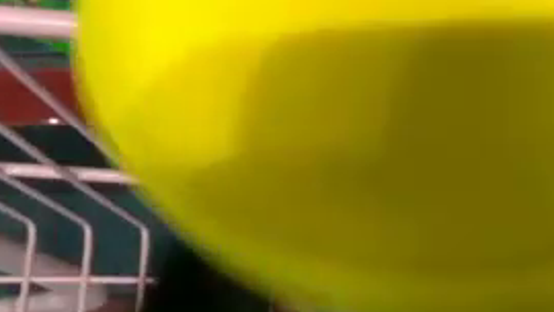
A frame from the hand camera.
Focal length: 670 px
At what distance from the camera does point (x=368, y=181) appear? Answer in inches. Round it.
2

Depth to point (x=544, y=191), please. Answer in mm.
47

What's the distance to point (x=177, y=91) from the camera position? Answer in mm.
56

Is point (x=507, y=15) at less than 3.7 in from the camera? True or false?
True

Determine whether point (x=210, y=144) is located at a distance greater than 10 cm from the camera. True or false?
False

